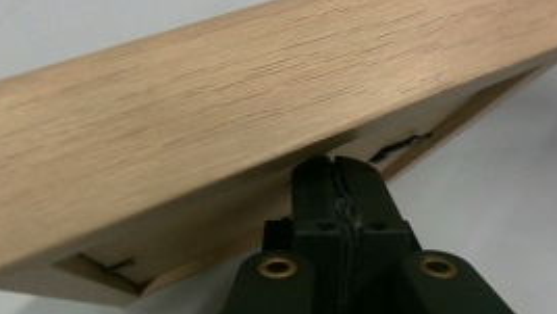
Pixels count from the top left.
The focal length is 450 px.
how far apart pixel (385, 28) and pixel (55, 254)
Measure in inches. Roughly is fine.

about 3 inches

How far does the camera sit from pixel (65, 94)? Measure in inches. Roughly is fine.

about 4 inches

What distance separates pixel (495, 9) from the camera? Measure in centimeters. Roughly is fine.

about 10 centimeters

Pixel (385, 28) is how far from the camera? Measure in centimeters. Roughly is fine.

about 9 centimeters

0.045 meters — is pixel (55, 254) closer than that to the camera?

no

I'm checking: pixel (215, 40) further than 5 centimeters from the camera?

yes

